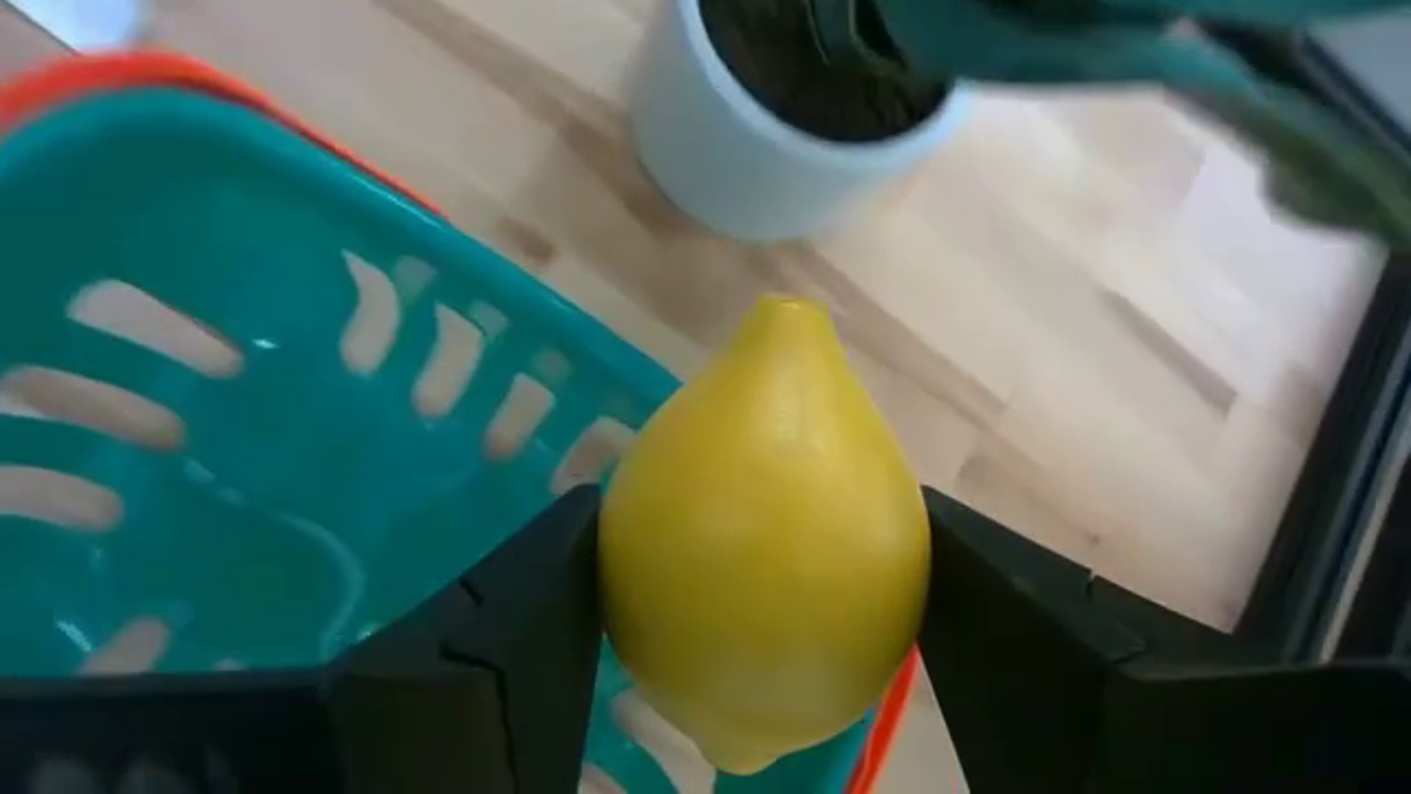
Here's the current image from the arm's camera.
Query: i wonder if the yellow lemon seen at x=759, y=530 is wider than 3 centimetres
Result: Yes
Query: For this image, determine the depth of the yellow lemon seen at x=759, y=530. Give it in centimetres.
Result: Close to 8 centimetres.
